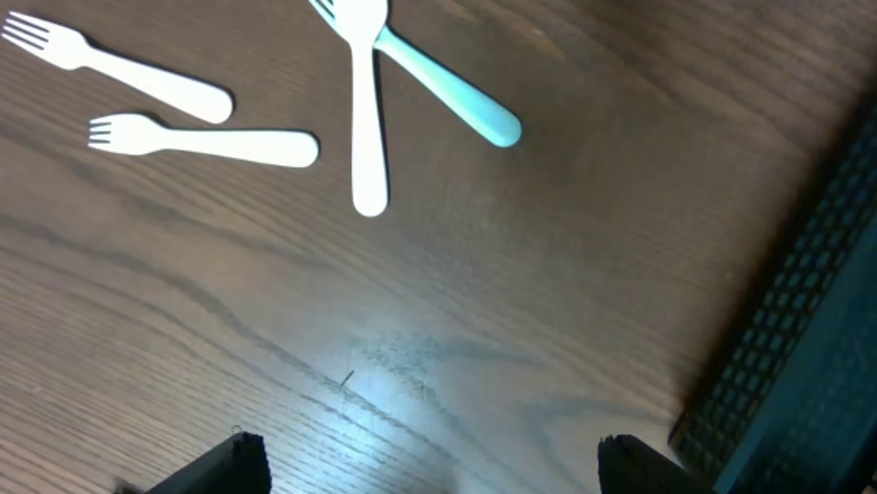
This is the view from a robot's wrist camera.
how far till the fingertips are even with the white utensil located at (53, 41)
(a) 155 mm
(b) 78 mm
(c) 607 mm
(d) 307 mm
d
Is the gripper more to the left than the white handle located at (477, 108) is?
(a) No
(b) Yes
b
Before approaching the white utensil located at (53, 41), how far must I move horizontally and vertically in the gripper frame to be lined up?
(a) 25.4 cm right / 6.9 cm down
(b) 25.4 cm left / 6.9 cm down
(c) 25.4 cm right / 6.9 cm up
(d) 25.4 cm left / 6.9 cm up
d
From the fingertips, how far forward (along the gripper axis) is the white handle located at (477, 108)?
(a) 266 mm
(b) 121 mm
a
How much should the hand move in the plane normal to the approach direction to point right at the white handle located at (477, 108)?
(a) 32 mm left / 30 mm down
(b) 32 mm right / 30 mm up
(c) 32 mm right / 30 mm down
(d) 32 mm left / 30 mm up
b
